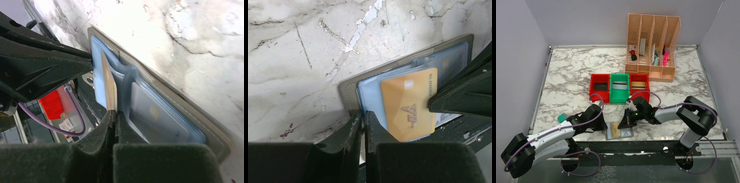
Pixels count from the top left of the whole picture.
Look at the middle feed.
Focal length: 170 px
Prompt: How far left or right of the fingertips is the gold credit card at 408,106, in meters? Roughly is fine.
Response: right by 0.04

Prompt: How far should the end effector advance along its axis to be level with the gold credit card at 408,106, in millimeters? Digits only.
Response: 14

